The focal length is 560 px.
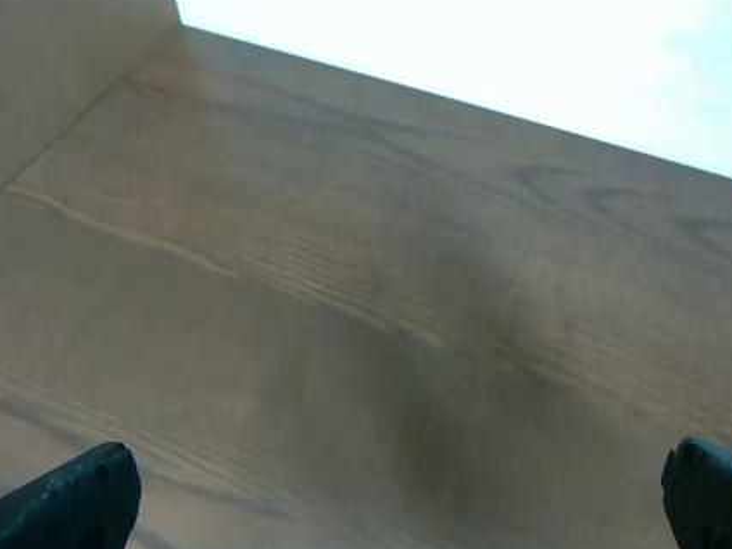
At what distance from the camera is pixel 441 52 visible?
0.69 m

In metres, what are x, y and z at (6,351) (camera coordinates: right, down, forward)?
(-0.321, 0.069, 0.521)

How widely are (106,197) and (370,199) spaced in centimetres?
28.7

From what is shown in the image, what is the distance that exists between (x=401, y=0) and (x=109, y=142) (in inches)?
14.99

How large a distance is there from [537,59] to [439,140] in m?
0.15

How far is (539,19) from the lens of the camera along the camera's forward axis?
1.981 ft

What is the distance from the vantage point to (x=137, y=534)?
434 millimetres

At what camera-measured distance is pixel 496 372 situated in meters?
0.51

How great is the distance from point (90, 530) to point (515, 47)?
0.67 m

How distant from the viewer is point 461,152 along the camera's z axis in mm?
669

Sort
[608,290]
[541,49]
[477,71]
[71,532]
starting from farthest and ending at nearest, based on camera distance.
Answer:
[477,71]
[541,49]
[608,290]
[71,532]

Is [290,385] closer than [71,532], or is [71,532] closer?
[71,532]

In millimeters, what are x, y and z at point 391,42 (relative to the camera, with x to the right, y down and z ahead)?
(32, -293, 703)

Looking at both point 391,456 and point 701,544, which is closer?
point 701,544

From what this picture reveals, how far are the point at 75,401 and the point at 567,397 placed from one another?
42.8 centimetres

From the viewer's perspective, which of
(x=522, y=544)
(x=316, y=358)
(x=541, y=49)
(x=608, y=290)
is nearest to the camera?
(x=522, y=544)

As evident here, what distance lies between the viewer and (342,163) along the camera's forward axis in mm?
657

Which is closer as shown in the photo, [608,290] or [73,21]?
[608,290]

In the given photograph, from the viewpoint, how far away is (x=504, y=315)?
542mm

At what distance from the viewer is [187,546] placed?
42.9cm

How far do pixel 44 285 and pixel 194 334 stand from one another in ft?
0.53

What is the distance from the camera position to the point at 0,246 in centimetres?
58.8

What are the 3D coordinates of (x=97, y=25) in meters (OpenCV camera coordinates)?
(-0.317, -0.296, 0.681)
